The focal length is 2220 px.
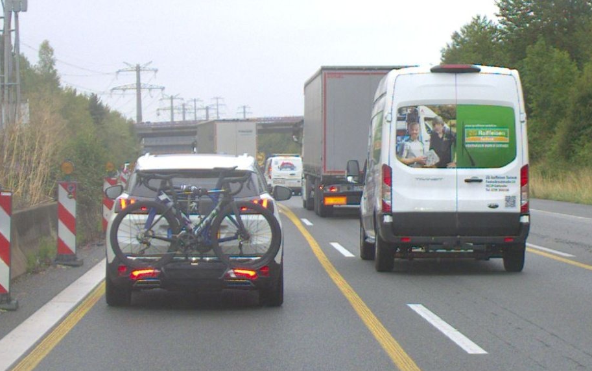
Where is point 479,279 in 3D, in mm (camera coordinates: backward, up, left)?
(-28224, -1178, -2324)

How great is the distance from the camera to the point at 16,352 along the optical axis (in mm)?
17328

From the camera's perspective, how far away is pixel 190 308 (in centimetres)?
2092

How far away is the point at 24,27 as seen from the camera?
37.8 metres

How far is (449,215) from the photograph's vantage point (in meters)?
28.8

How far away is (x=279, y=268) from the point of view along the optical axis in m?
21.5

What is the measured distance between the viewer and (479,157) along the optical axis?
28875 mm

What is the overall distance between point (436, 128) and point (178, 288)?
853 cm

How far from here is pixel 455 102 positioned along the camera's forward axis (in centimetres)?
2892

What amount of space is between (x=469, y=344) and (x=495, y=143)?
10.7m

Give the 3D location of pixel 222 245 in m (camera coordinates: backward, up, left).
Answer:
(-21.31, -0.57, 0.71)

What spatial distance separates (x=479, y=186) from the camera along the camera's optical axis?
28.8 metres

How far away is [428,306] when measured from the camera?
23115 mm

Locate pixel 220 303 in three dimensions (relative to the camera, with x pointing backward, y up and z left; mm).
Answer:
(-21073, -1107, 715)
